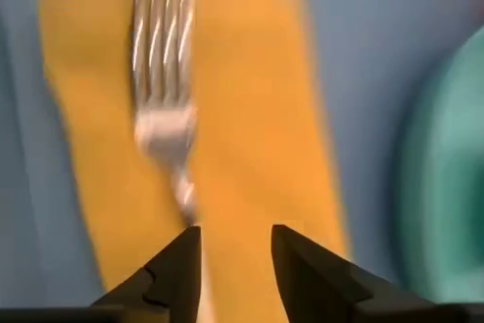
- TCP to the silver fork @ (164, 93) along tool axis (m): 0.04
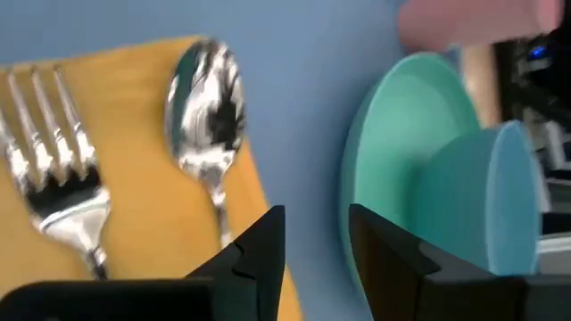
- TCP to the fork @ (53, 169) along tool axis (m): 0.01
